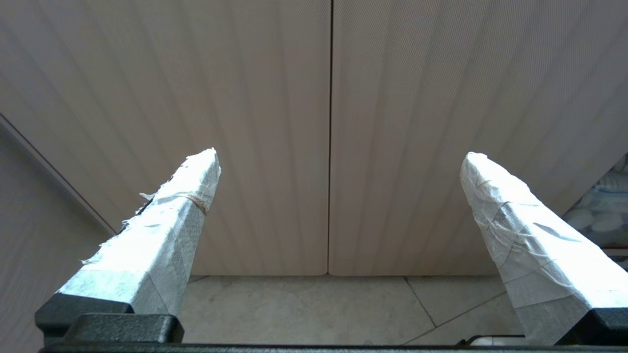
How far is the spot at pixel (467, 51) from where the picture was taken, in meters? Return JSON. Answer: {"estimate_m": 0.334}
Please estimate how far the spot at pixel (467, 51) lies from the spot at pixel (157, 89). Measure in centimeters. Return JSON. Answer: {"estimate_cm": 35.0}
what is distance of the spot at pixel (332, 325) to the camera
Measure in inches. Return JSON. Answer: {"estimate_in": 29.7}
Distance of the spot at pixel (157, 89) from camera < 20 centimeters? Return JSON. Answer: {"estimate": false}
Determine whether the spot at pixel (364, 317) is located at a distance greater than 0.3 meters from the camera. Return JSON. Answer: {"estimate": true}
